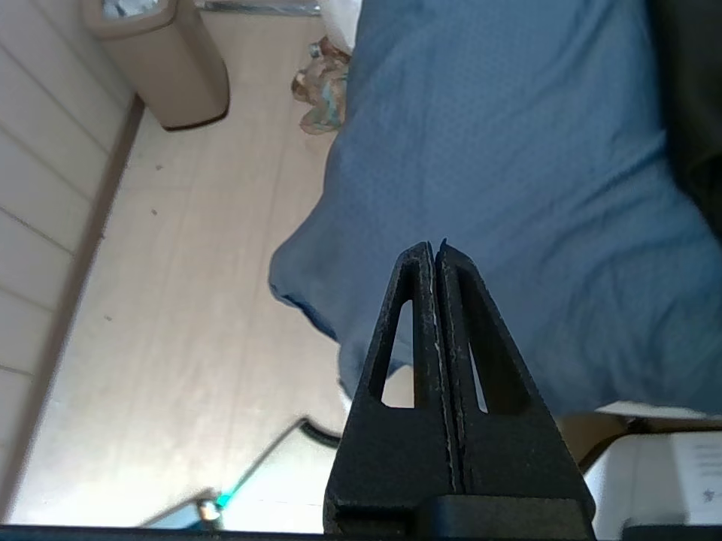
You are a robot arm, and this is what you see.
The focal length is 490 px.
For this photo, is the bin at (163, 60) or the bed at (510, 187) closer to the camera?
Weighing the bin at (163, 60) against the bed at (510, 187) for camera distance, the nearer is the bed.
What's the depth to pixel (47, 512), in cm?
From the viewpoint of this photo, pixel (47, 512) is 100.6 cm away.
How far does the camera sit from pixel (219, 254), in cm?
The camera sees pixel (219, 254) at a depth of 119.5 cm.
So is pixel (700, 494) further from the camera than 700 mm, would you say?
No
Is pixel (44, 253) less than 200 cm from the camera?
Yes
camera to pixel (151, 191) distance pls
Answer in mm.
The estimated depth of pixel (151, 191) from the camera is 1311 mm.
